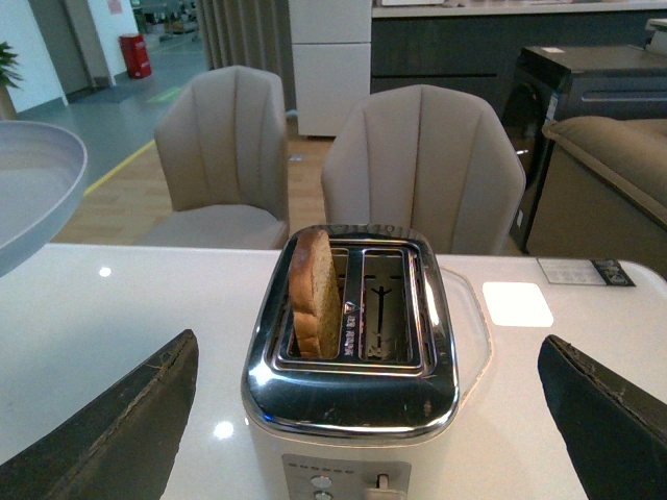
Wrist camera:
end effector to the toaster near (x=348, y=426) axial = 94 mm
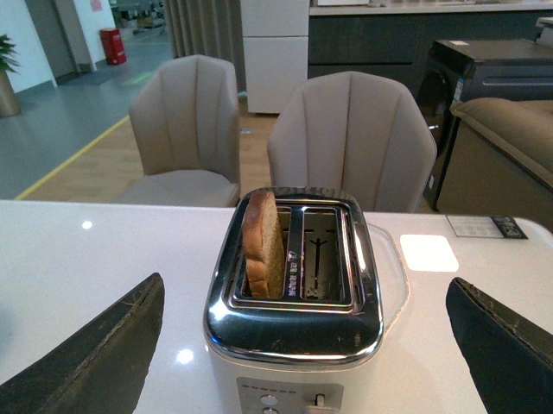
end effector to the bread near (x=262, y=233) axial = 193 mm
